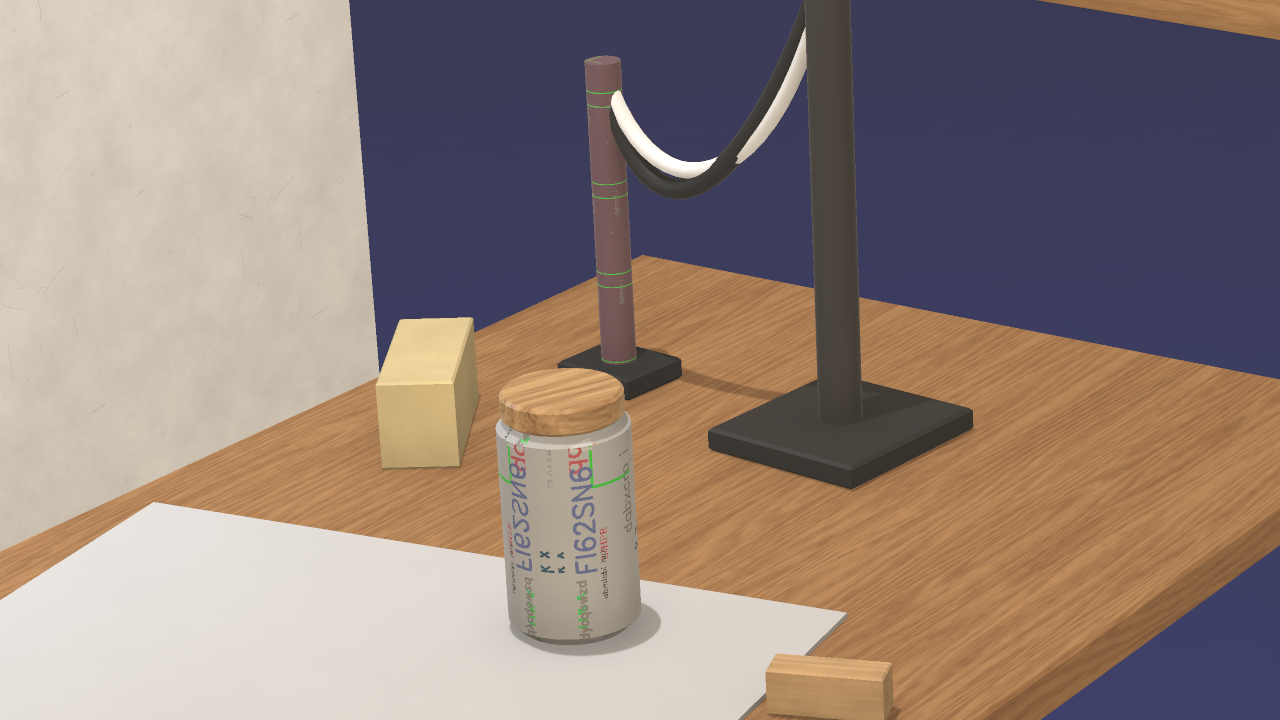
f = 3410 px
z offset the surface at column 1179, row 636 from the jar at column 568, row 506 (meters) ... 1.55
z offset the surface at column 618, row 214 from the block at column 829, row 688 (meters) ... 0.43
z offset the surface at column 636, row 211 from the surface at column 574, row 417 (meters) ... 2.93
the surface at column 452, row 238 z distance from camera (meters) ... 4.62
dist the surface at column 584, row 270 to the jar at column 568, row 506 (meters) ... 2.70
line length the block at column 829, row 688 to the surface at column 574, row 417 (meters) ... 0.19
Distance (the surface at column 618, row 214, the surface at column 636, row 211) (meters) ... 2.56
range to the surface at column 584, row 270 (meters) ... 4.46
